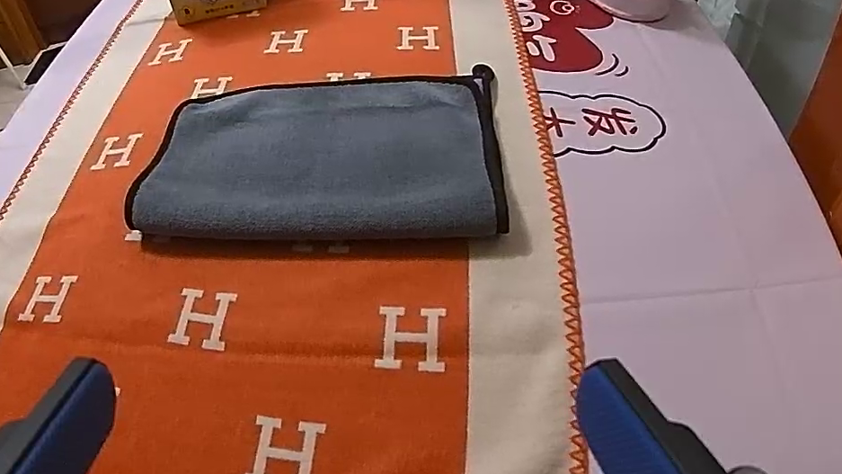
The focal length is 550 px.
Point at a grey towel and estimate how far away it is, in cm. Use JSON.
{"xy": [366, 156], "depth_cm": 44.8}
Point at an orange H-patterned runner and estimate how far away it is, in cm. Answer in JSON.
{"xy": [341, 437], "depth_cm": 31.0}
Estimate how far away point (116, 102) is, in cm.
58.3
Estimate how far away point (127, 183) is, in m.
0.489
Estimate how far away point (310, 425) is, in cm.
31.8
